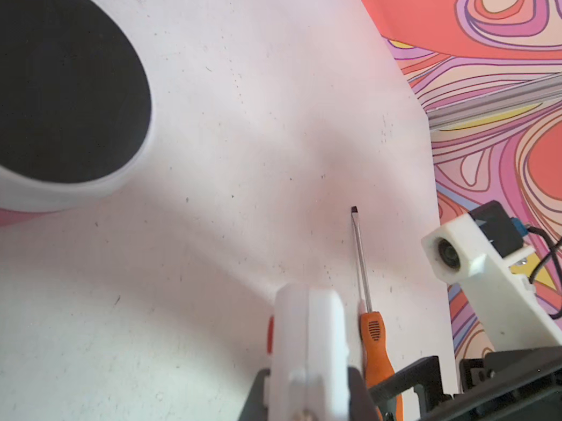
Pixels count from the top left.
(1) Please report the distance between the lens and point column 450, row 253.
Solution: The camera is 21.5 centimetres from point column 450, row 253.
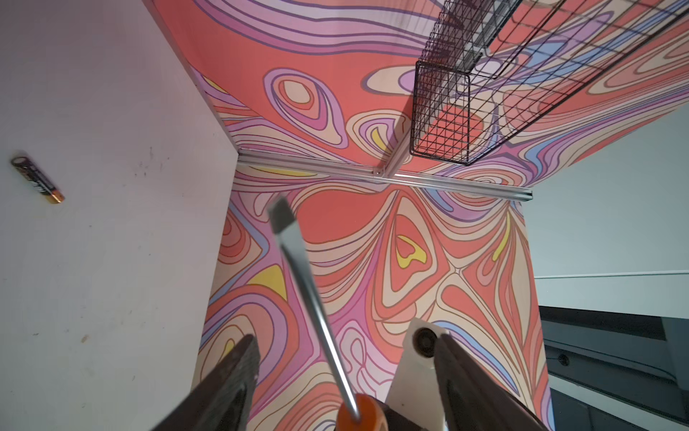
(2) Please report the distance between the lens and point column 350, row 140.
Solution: The camera is 64.9 centimetres from point column 350, row 140.
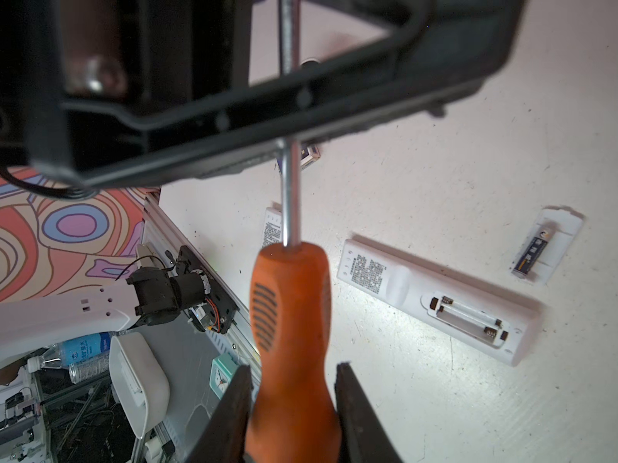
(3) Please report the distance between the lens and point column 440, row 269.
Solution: The camera is 27.5 centimetres from point column 440, row 269.
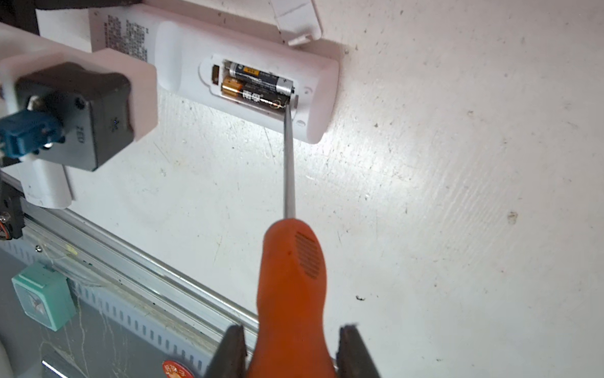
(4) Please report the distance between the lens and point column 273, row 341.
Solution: The camera is 8.2 centimetres from point column 273, row 341.
